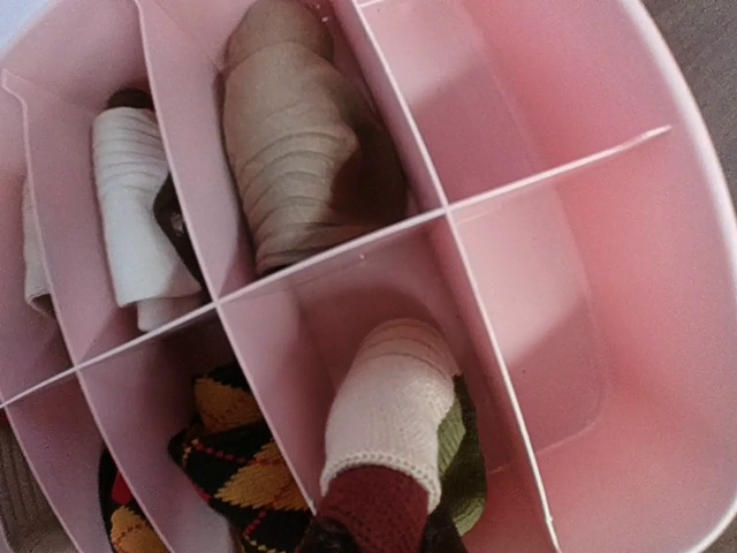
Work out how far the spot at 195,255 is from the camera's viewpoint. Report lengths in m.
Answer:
Around 0.106 m.
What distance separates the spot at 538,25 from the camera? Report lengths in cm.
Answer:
Around 10.4 cm.
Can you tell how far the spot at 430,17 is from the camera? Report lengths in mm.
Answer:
Around 142 mm.
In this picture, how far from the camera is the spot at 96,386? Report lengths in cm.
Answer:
Around 9.7 cm.
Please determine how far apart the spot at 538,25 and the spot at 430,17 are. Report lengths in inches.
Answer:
Around 2.3 in.
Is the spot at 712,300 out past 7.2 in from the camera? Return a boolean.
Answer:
False
